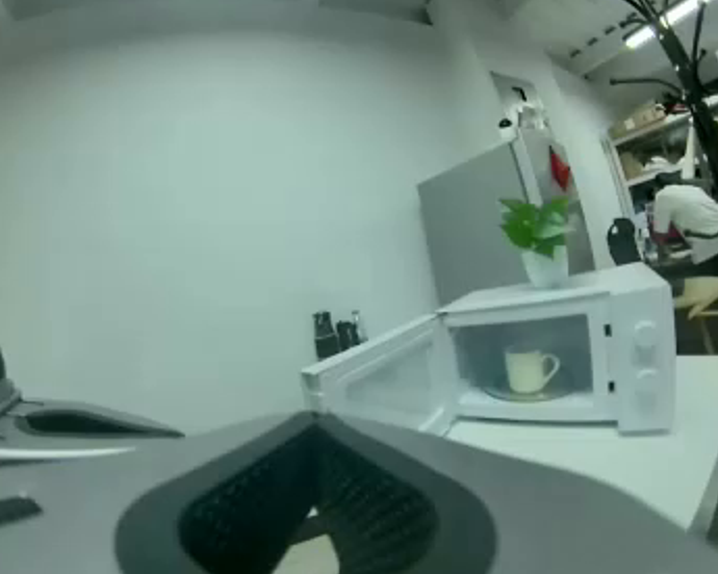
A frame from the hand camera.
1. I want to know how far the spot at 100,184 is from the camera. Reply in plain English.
In this image, the depth of the spot at 100,184 is roughly 36 in.
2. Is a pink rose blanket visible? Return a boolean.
false
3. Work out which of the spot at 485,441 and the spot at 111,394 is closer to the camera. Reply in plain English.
From the camera's viewpoint, the closer of the spot at 485,441 and the spot at 111,394 is the spot at 485,441.
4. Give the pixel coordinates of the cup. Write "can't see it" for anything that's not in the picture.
533,373
